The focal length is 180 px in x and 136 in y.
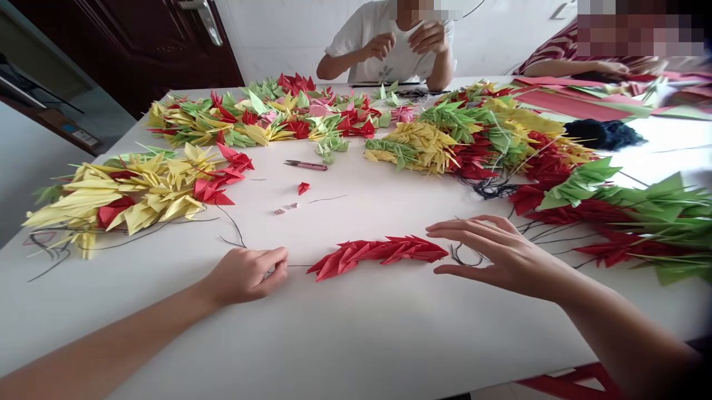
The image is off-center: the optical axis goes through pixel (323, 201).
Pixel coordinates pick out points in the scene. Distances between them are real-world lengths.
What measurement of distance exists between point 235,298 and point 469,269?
0.276 meters

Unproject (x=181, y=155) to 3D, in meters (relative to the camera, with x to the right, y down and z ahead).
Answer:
(-0.356, -0.153, 0.442)

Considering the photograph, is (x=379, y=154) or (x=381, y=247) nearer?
(x=381, y=247)

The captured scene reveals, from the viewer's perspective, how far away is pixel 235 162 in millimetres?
389

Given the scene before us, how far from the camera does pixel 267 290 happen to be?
0.685 ft

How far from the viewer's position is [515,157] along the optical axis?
383 mm

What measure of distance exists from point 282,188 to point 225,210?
0.394 feet

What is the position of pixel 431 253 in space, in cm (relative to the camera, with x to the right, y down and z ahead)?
(15.3, 9.9, 24.8)

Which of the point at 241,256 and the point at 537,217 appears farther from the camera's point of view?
the point at 537,217

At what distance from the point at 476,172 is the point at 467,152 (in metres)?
0.058

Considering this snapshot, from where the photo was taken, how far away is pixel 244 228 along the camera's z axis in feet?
1.003

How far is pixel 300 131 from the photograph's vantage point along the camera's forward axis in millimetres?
488

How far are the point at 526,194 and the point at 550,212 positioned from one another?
0.052m

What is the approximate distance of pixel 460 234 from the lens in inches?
7.85

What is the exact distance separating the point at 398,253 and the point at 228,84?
5.649 ft

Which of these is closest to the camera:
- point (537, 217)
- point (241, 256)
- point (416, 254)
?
point (241, 256)

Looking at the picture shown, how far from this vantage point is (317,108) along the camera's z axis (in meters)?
0.507

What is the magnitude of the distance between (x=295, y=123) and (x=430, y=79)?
2.117 feet

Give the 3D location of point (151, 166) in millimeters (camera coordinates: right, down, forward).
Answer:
(-378, -100, 389)

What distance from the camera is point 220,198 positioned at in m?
0.347

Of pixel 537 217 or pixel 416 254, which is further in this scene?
pixel 537 217

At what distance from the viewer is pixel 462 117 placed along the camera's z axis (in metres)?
0.333

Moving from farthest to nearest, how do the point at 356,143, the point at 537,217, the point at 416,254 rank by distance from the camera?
1. the point at 356,143
2. the point at 537,217
3. the point at 416,254
